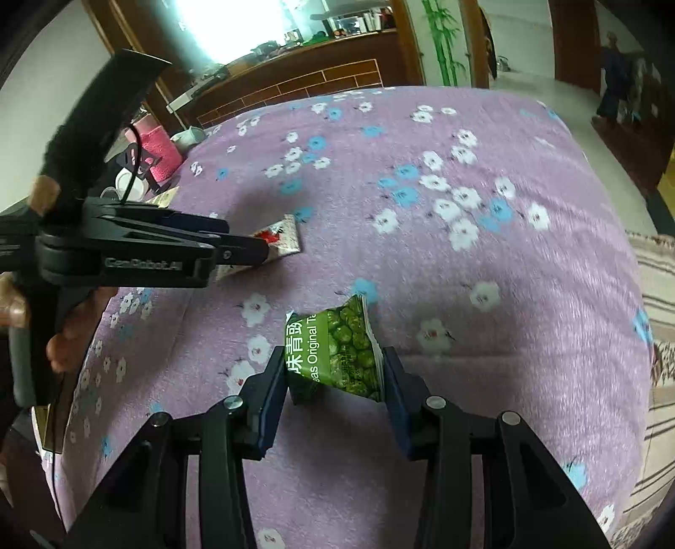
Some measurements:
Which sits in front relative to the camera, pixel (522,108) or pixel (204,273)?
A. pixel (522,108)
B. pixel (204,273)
B

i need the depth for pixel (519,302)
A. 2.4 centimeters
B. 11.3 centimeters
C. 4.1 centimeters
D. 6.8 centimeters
B

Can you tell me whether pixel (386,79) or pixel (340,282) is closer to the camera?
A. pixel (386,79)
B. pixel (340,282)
B

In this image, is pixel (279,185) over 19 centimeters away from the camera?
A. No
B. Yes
B

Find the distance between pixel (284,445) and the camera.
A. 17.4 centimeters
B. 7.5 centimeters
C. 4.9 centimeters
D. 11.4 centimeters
D

